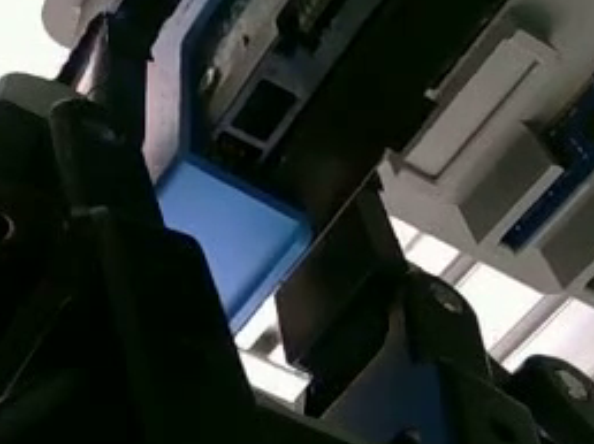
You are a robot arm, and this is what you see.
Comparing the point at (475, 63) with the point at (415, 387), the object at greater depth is the point at (475, 63).
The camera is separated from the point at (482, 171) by 30 cm.
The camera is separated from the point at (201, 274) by 9 cm.
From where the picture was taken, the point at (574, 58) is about 29 cm away.
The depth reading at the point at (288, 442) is 9 cm.
